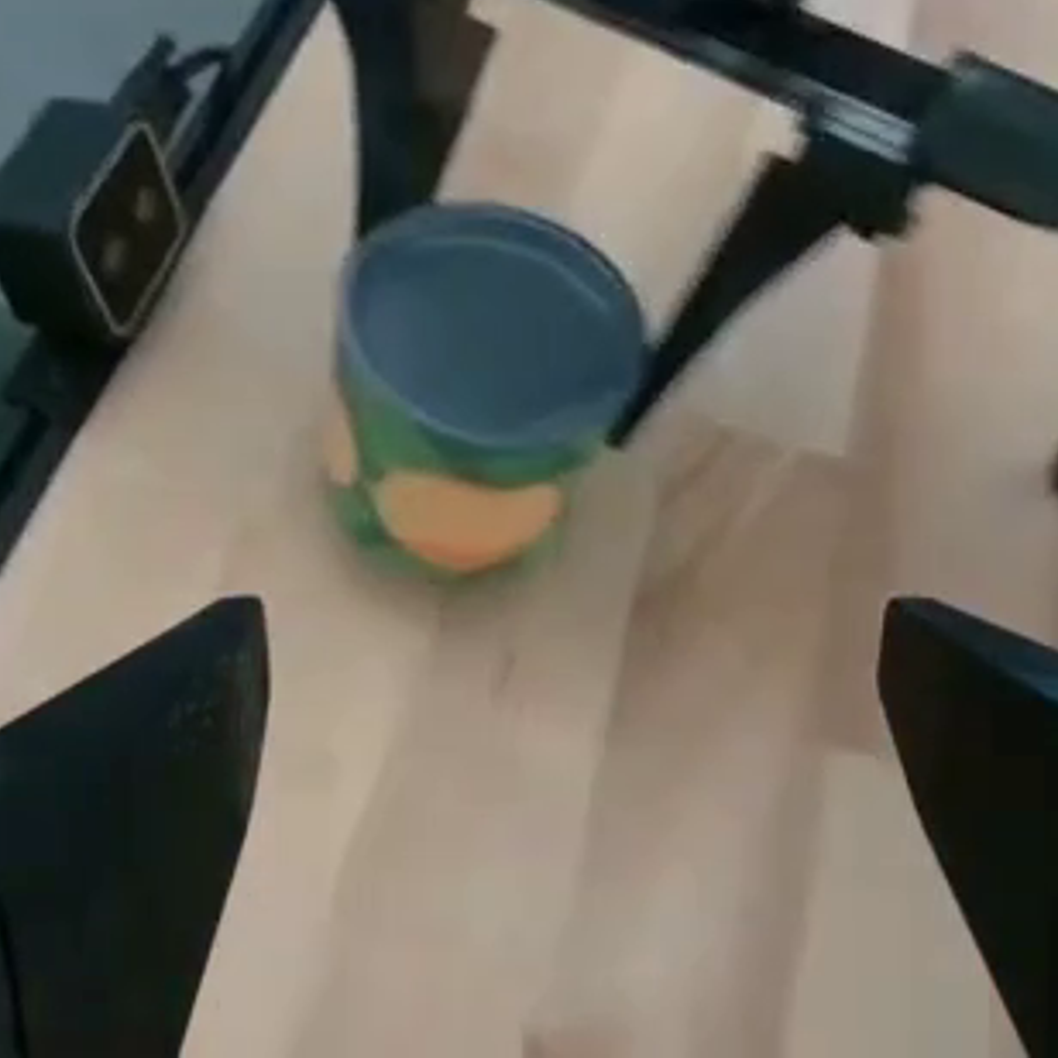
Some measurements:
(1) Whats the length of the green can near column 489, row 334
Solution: 8.2 centimeters
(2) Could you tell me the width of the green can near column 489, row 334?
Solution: 5.6 centimeters
